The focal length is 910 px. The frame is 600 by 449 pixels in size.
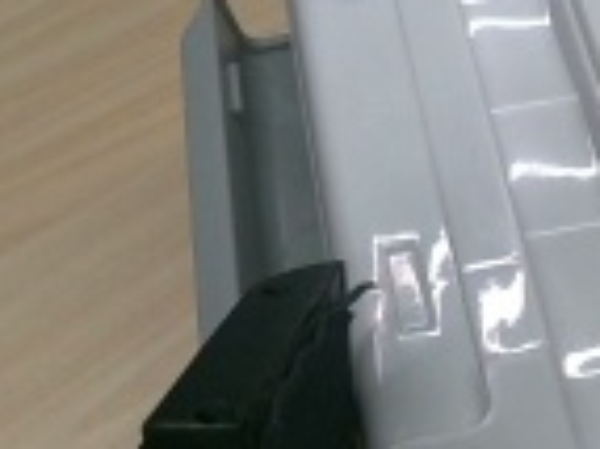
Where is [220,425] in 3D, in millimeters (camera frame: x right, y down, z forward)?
(-6, 16, 72)

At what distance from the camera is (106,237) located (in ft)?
0.918

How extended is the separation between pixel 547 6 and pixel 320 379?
0.091 metres

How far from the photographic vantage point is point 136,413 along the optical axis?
250 millimetres

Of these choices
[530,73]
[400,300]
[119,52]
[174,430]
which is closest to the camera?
[174,430]

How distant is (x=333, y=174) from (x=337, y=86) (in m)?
0.017

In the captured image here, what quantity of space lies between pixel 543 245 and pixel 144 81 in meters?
0.211

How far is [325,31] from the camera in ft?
0.460

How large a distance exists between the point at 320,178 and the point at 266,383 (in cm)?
5.0

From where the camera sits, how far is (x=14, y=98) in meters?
0.313

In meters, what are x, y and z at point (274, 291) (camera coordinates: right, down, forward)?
(-0.002, 0.007, 0.098)

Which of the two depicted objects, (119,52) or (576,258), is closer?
(576,258)

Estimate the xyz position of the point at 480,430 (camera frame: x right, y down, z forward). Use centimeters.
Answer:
(1.9, 2.2, 9.5)

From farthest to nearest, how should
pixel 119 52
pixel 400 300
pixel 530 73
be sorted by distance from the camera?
1. pixel 119 52
2. pixel 530 73
3. pixel 400 300

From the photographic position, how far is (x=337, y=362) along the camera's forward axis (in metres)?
0.095

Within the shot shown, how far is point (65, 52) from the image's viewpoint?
0.320m

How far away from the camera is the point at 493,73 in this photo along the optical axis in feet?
0.462

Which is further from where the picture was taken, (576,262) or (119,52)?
(119,52)

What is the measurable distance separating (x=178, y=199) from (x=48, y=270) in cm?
4.1

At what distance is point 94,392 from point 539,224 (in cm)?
16.6

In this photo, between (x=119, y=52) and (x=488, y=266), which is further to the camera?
(x=119, y=52)

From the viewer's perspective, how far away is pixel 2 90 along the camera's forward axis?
0.316 metres

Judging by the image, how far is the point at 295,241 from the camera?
0.132 meters
